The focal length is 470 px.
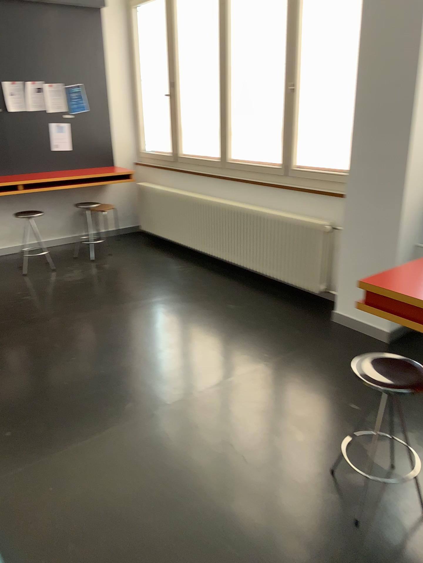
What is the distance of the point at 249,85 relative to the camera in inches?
174

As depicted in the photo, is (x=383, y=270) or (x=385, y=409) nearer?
(x=385, y=409)

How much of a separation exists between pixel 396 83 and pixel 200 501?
2.53 m

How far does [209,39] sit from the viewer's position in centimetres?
471

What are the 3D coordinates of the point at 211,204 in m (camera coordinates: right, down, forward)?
(0.01, -0.72, 4.80)

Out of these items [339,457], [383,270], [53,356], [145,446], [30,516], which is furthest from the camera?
[53,356]

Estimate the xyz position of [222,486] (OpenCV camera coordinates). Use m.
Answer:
(0.05, 0.92, 2.05)

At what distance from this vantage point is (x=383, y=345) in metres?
3.18

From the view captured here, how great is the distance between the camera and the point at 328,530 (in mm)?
1820

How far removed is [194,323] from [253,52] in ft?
8.35

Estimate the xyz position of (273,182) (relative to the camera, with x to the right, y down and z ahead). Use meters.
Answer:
(0.57, -0.85, 4.27)

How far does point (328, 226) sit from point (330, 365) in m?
1.25

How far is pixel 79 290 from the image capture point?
4305 millimetres

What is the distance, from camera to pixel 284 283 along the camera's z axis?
422cm

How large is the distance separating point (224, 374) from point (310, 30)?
2.75m

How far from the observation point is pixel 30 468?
2154 mm

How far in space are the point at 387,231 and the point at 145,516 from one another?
2.22 m

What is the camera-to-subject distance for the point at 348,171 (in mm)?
3191

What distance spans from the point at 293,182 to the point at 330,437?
7.77ft

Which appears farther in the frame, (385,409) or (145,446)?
(385,409)

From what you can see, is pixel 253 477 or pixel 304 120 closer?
pixel 253 477

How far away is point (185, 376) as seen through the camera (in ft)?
9.49

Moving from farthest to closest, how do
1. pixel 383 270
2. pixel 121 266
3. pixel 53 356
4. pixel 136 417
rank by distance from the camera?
1. pixel 121 266
2. pixel 53 356
3. pixel 383 270
4. pixel 136 417
